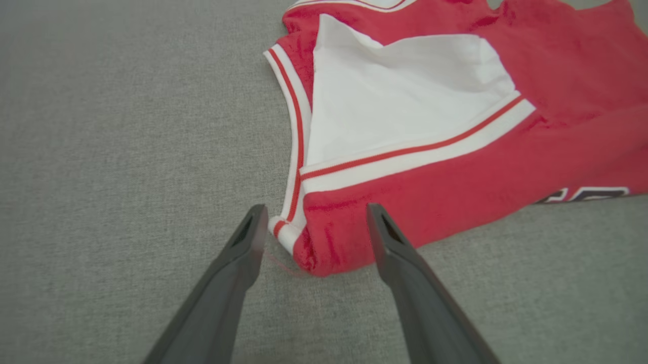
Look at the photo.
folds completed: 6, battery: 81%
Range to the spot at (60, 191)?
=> Approximately 0.14 m.
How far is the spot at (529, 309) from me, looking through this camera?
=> Approximately 0.13 m.
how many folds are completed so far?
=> 6 folds have been completed.
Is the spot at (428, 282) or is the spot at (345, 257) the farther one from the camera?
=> The spot at (345, 257).
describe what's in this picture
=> A crumpled red and white garment lies on a grey fabric-like surface, with two dark gripper fingers reaching in from the bottom.
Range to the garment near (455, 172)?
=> Approximately 0.13 m.
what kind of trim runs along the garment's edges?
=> white bands with a red stripe
